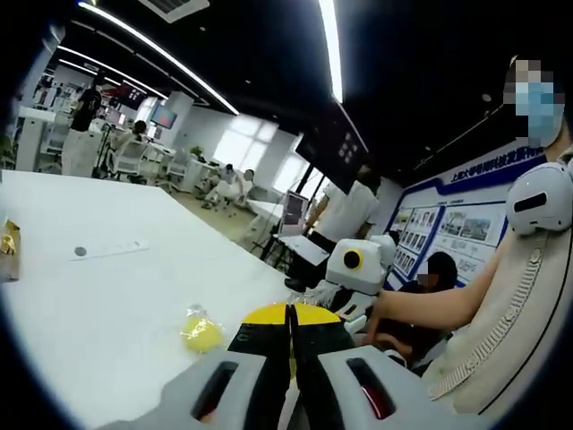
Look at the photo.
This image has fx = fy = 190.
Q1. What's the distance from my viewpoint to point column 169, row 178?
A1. Approximately 352.0 centimeters.

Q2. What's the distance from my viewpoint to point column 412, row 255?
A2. Approximately 232.5 centimeters.

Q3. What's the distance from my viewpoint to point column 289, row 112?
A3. Approximately 422.8 centimeters.

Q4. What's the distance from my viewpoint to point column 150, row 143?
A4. Approximately 263.1 centimeters.

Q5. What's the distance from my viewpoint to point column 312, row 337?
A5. Approximately 6.5 centimeters.

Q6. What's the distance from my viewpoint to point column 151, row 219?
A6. Approximately 64.0 centimeters.

